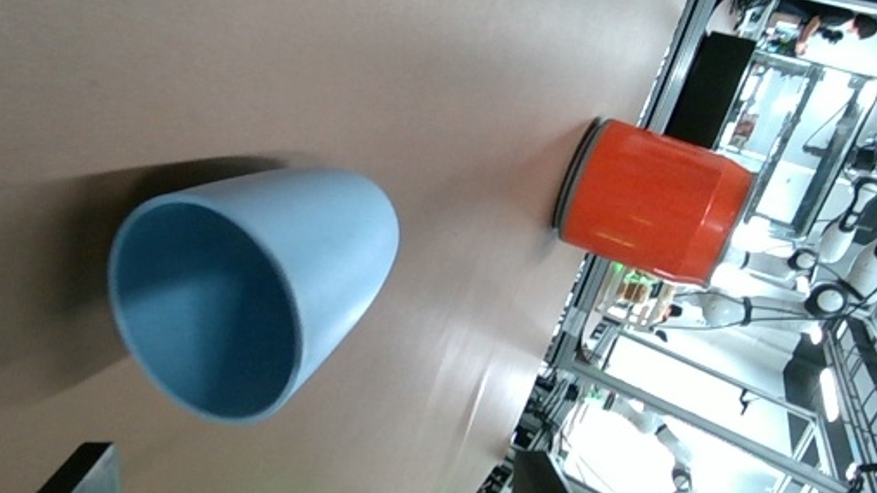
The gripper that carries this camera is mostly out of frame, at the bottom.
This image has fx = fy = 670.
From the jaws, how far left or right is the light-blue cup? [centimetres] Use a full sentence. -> The left/right gap between the gripper fingers and the light-blue cup measures 3.6 centimetres to the left.
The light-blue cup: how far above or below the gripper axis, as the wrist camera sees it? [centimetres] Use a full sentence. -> Aligning the fingers with the light-blue cup, as seen in the wrist camera, takes a vertical move of 3.4 centimetres up.
